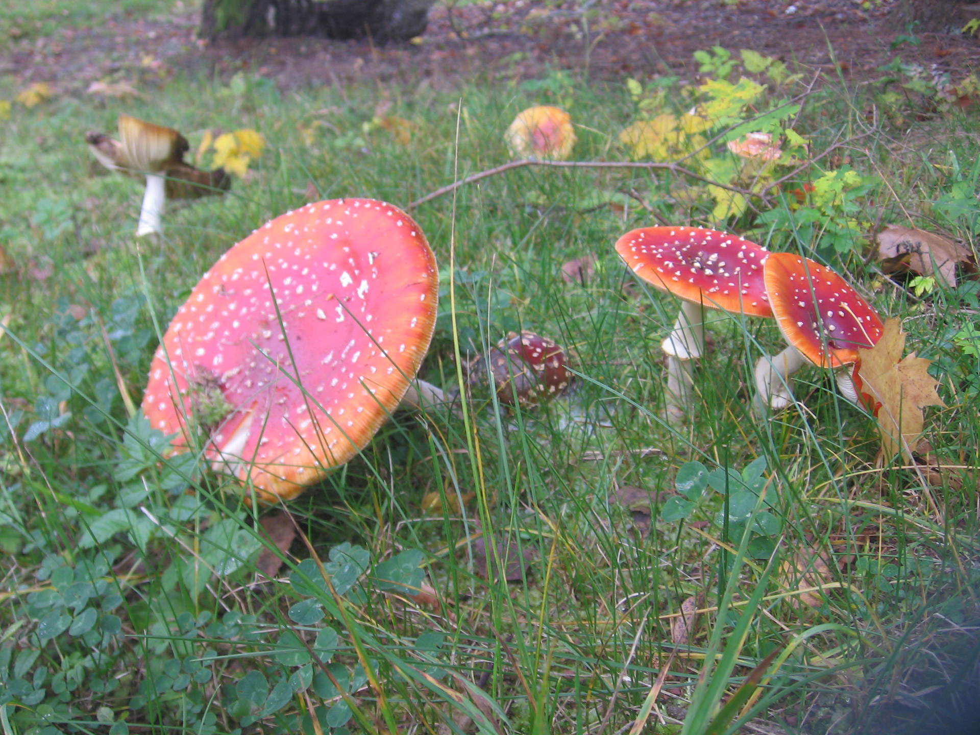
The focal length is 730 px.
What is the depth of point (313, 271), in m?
0.472
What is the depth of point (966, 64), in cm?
39.6
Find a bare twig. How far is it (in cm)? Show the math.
Position in the image: (576, 164)
Edges: (408, 208), (752, 193)
Span in the image = √((752 - 408)² + (208 - 193)²) = 344 px
True span ≈ 26.8 cm
Depth = focal length · true span / span in the image = 730 · 26.8 / 344 = 56.9 cm
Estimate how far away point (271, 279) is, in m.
0.490
